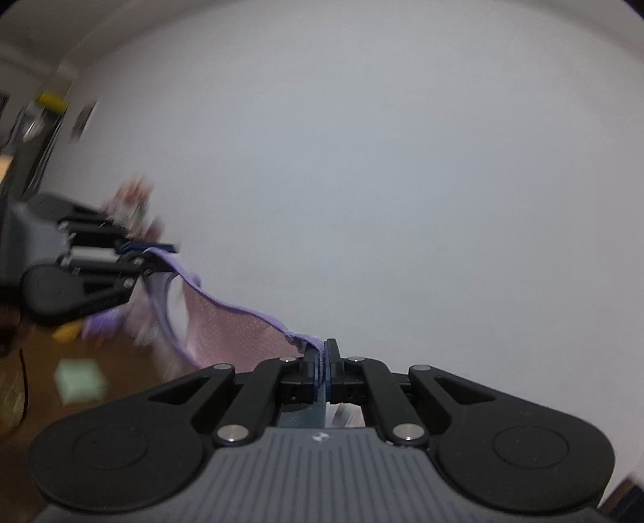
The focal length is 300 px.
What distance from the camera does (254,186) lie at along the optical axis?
0.952 meters

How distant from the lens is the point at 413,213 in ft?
2.575

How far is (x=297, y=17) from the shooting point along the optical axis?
0.953 metres

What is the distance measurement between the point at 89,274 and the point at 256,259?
0.734m

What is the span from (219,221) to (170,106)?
74.3 centimetres

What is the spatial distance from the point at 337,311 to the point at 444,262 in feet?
1.060

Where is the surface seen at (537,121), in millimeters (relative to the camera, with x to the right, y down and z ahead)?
(652, -465, 657)

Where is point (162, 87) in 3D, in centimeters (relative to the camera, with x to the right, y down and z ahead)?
(-84.2, -98.2, 119.7)

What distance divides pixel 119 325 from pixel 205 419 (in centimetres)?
110.4

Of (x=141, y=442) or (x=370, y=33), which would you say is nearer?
(x=141, y=442)

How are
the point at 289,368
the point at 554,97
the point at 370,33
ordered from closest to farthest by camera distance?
the point at 289,368
the point at 554,97
the point at 370,33

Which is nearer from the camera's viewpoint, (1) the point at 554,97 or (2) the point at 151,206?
(1) the point at 554,97

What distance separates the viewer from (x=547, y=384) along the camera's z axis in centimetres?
62.4

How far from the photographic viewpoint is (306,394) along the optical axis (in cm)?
9.4

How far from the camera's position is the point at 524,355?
2.159 ft

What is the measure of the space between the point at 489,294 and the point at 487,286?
2.1 cm

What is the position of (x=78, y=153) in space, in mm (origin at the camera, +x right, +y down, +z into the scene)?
(-1762, -871, 1511)

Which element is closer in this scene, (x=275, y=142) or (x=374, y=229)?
(x=374, y=229)

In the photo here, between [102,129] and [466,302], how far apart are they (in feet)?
7.073

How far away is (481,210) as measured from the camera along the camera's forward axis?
0.722 m

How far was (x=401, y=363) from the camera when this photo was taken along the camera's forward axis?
774 mm

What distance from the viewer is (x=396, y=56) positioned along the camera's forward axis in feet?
2.667

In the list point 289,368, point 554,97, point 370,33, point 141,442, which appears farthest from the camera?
point 370,33
